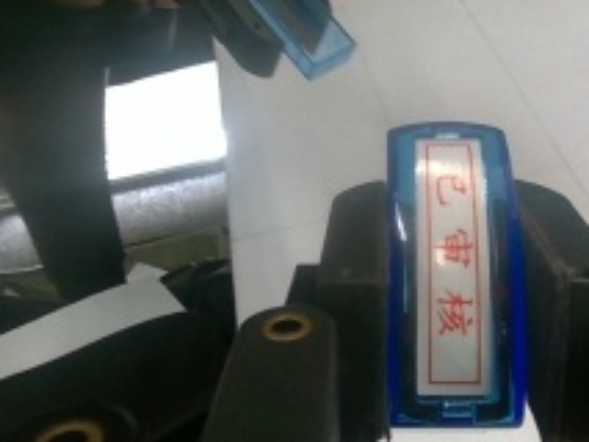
| Euclidean point (167, 324)–point (488, 415) (cm) | 30.0 |
| range to the blue stamp located at (457, 269) (cm) | 8.1 |
| point (582, 288) camera range (cm) | 6.8 |
| point (20, 9) or point (488, 415) nearer camera | point (488, 415) |
| spatial distance the blue stamp located at (457, 269) to point (20, 9) (cm) | 31.6 |
| point (236, 238) depth value (cm) | 34.5 |
| depth of point (167, 324) (cm) | 36.3 |
| camera range to point (277, 120) (cm) | 40.4 |
